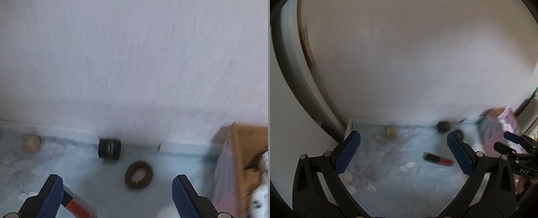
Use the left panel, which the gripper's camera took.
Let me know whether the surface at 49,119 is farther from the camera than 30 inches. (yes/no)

no

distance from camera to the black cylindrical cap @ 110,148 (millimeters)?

It's 293 millimeters away.

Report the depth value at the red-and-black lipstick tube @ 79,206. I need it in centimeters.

I'd estimate 24.0 centimeters.

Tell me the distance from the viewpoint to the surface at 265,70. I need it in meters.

Roughly 0.184 meters.

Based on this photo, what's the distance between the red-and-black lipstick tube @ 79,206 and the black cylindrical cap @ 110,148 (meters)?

Around 0.098 meters, point to point.

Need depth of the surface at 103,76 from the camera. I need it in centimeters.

Approximately 22.8 centimeters.

